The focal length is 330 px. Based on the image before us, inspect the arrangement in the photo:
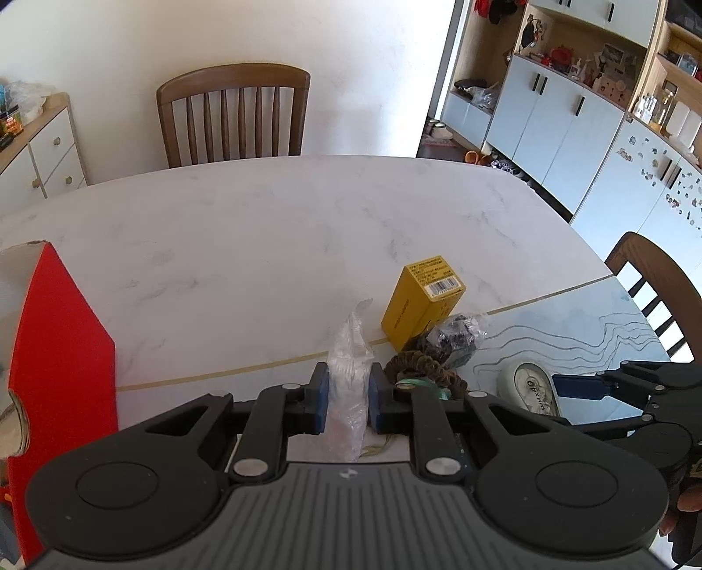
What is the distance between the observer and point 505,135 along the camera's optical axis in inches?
81.24

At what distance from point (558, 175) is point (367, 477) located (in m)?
2.314

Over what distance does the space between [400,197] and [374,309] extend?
182 millimetres

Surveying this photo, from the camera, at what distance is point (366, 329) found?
255mm

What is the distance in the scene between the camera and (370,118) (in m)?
1.098

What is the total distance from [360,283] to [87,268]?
27.1cm

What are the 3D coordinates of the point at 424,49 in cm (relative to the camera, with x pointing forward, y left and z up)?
(92.4, -27.4, 87.6)

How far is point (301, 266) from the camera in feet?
0.950

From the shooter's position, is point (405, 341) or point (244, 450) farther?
point (405, 341)

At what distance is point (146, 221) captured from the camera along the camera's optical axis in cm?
30.2

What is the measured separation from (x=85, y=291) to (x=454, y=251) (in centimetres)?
37.4

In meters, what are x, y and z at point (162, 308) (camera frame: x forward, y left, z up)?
(0.238, 0.152, -0.013)

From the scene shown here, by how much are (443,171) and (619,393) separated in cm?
39.0

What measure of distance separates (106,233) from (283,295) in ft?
0.726

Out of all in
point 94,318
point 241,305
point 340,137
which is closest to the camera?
point 94,318

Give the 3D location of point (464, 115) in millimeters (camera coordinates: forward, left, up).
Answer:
(2388, -989, 1512)

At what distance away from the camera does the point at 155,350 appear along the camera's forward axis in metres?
0.213

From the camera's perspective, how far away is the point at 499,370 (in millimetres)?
245

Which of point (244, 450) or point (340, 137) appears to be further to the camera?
point (340, 137)

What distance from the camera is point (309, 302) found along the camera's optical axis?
0.264 m

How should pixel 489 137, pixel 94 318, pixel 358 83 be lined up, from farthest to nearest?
pixel 489 137 > pixel 358 83 > pixel 94 318

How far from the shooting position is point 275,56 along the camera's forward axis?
0.806m

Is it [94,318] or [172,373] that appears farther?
[172,373]
